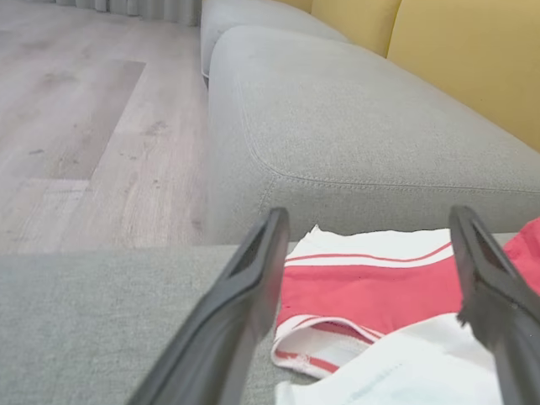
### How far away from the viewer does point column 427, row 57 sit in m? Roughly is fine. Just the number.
1.15

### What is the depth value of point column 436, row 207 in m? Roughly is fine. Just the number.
0.50

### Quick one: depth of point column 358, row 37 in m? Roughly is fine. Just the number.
1.65

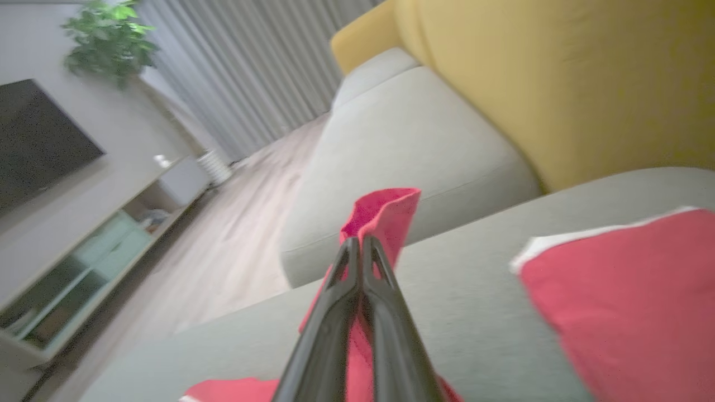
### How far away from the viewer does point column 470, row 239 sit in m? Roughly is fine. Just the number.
0.34

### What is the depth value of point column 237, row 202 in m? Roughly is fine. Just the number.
2.32

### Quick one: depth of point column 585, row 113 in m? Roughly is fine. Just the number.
0.35

